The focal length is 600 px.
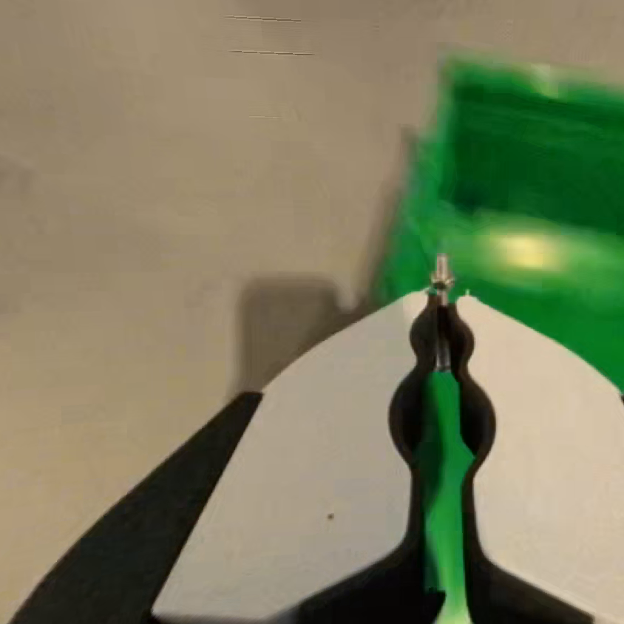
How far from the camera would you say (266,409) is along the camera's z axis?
95mm

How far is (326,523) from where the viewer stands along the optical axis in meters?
0.07

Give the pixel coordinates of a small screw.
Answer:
(441, 274)

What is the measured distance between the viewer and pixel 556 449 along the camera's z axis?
77 millimetres

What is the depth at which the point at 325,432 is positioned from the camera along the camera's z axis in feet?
0.29

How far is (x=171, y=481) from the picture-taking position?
0.274 ft

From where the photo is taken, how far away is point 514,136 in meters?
0.26

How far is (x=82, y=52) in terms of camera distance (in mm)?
383
